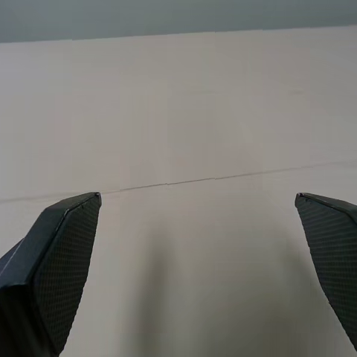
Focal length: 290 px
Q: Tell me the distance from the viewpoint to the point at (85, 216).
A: around 0.084 m
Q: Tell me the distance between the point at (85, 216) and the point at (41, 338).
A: around 0.033 m
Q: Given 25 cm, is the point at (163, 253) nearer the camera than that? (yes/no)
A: yes
